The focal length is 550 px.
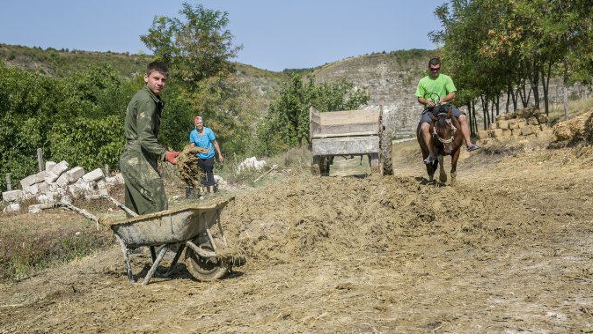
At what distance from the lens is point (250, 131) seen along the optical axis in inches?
1314

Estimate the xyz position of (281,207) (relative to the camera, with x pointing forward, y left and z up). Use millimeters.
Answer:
(8871, 233, -649)

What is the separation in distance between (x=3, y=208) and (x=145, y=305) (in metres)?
12.9

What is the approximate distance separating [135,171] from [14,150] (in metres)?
18.5

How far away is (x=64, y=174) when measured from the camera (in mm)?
16751

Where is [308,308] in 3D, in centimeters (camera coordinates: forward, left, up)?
(453, -10, -116)

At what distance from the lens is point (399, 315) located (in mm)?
4199

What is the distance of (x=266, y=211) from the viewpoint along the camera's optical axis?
28.7ft

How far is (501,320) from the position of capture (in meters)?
3.92

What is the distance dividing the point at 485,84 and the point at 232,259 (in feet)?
72.4

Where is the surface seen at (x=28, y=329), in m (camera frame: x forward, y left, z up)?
(4.77, 2.32, -1.40)

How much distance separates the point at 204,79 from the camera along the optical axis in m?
32.0

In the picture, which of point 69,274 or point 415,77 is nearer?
point 69,274

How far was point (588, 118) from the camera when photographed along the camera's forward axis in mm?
14085

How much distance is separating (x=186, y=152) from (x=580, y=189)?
21.9 feet

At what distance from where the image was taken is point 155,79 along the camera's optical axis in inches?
236

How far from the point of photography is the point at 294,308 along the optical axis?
4557 mm

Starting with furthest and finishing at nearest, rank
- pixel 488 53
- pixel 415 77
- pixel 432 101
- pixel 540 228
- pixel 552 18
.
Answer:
1. pixel 415 77
2. pixel 488 53
3. pixel 552 18
4. pixel 432 101
5. pixel 540 228

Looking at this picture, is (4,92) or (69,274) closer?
(69,274)

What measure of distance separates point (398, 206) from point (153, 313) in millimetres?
4511

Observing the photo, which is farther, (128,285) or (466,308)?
(128,285)

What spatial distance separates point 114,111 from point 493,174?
78.2ft

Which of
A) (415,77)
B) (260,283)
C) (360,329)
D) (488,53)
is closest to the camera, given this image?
(360,329)
